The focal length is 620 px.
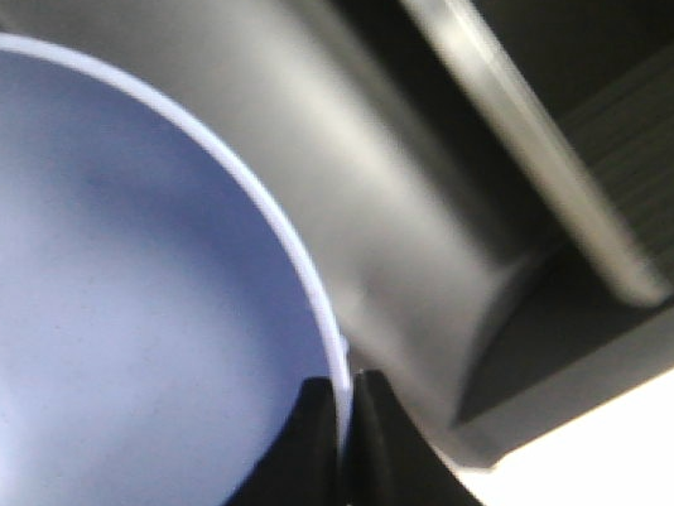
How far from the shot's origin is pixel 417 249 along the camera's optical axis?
0.939ft

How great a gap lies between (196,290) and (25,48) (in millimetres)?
74

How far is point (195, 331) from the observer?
18.1 centimetres

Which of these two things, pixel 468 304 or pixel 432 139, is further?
pixel 468 304

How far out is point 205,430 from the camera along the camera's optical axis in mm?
177

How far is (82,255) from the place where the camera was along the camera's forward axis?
0.615 ft

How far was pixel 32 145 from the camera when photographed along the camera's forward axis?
6.68 inches

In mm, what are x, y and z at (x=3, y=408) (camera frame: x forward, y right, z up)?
(193, -102, -48)

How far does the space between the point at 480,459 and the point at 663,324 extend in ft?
0.356

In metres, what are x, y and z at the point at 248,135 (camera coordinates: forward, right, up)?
(0.238, -0.034, 0.045)

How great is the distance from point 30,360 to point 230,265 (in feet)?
0.249

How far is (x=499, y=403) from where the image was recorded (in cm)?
29.0

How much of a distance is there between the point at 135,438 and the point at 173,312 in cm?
3.9

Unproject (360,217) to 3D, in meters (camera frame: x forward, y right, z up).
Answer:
(0.269, 0.010, 0.015)

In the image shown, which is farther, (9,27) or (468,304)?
(468,304)

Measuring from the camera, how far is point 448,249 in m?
0.296

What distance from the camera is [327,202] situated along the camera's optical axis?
0.260 m

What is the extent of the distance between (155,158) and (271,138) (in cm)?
8.7

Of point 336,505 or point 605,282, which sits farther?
point 605,282

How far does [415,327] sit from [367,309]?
28mm

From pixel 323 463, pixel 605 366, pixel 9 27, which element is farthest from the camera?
pixel 605 366

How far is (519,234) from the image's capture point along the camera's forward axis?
1.027 ft

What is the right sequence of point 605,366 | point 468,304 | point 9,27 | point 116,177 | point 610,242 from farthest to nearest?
point 468,304, point 605,366, point 610,242, point 9,27, point 116,177
